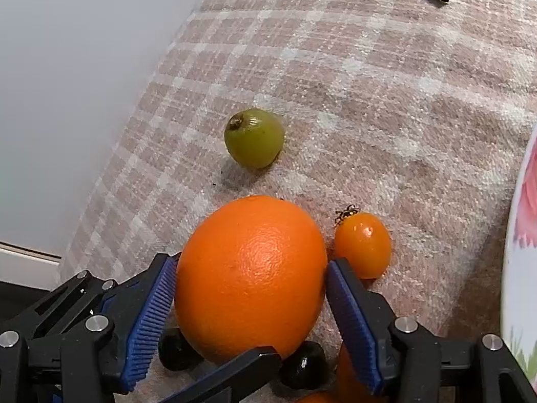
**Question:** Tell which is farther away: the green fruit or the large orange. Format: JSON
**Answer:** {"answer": "green fruit"}

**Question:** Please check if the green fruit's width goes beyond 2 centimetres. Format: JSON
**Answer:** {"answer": true}

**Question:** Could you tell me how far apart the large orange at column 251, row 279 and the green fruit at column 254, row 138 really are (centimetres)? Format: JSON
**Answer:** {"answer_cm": 8.4}

